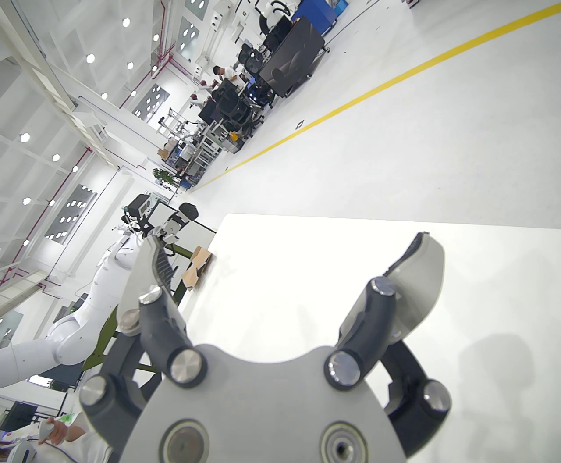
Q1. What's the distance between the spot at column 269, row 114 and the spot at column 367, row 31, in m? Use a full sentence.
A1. Measured point to point, the spot at column 269, row 114 and the spot at column 367, row 31 are 1.472 m apart.

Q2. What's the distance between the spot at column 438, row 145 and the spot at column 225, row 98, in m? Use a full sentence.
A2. Measured point to point, the spot at column 438, row 145 and the spot at column 225, row 98 are 2.538 m apart.

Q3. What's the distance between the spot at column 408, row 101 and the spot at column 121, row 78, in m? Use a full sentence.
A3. Measured point to point, the spot at column 408, row 101 and the spot at column 121, row 78 are 5.922 m apart.

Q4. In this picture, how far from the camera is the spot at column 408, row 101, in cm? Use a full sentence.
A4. The depth of the spot at column 408, row 101 is 109.5 cm.

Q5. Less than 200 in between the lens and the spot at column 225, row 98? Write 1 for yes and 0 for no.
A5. 1

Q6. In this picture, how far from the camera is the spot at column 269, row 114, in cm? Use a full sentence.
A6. From the viewpoint of this photo, the spot at column 269, row 114 is 294.4 cm away.

